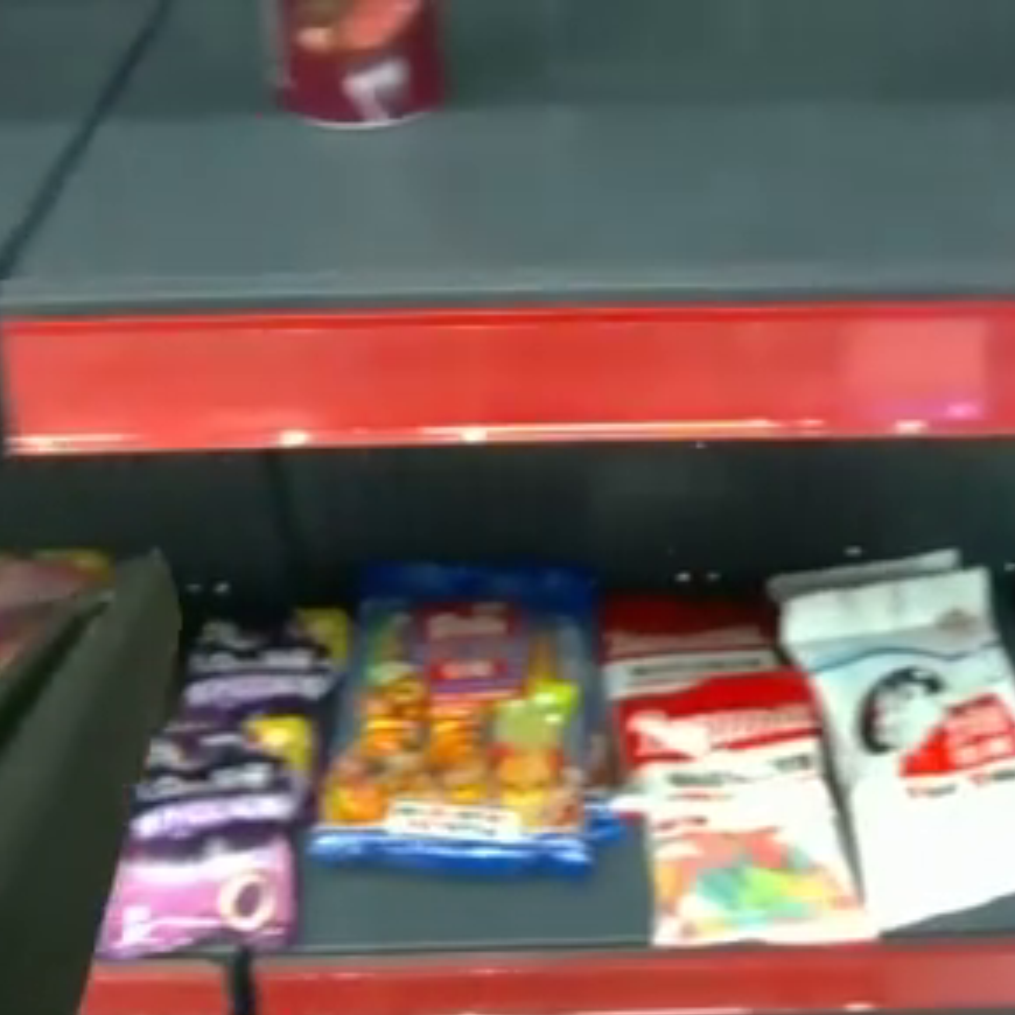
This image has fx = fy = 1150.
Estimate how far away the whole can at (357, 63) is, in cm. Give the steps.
Actual span ≈ 5.9 cm
Edges: (278, 63), (439, 63)
Span in the image = 439 − 278 = 161 px
Depth = focal length × actual span ÷ span in the image = 1150 × 5.9 ÷ 161 = 42.1 cm
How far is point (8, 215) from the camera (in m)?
0.38
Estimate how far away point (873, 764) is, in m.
0.67
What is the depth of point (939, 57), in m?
0.47
